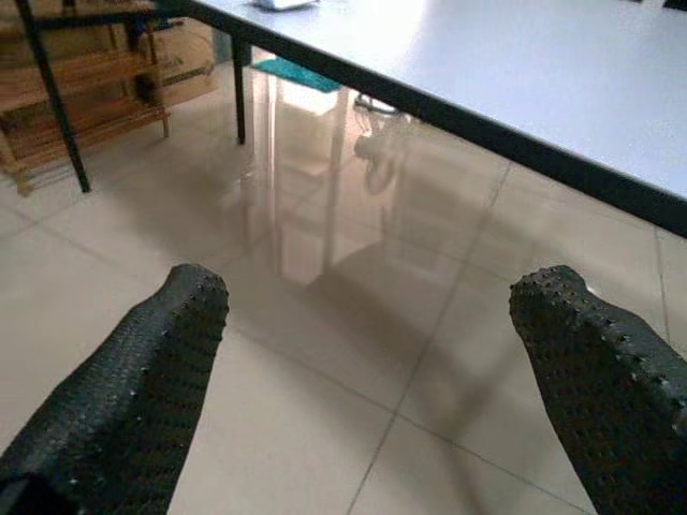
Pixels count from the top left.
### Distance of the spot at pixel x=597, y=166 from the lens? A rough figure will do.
Approximately 10 in

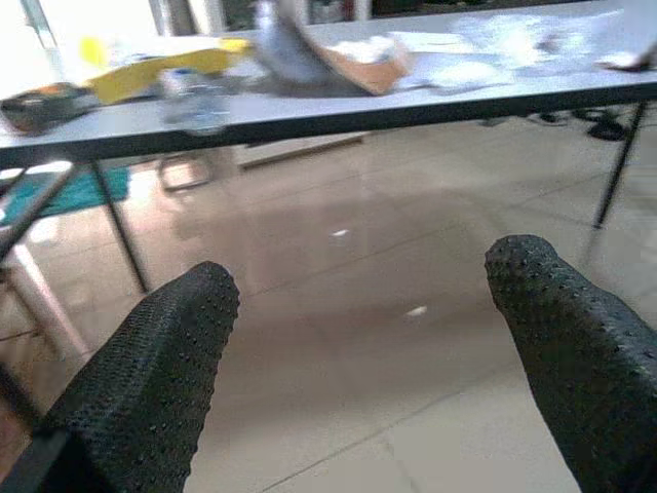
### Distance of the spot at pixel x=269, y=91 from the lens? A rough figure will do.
Approximately 18 in

